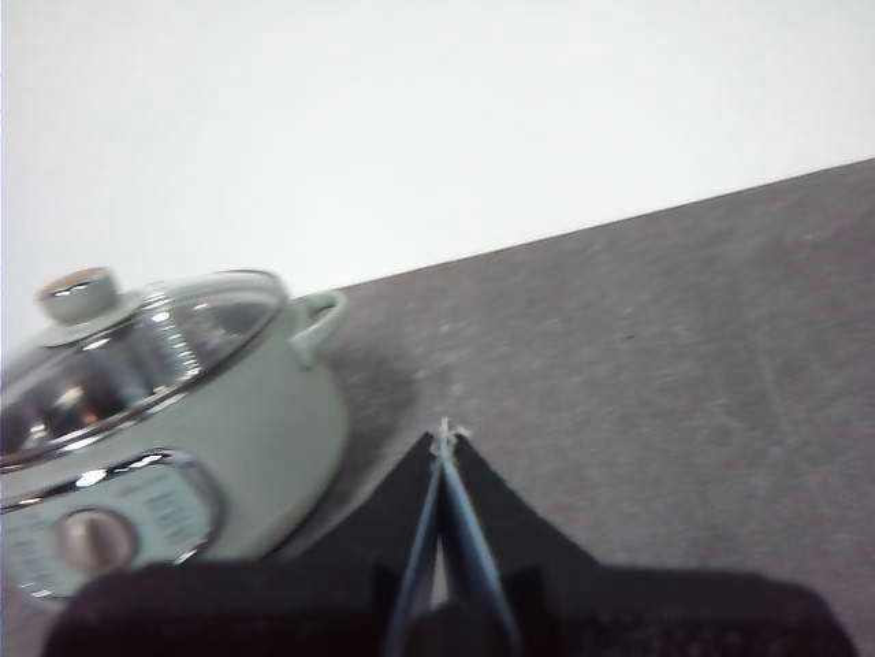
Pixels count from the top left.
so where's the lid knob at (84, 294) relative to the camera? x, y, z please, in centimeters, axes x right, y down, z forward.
(-26.3, -2.3, 44.8)
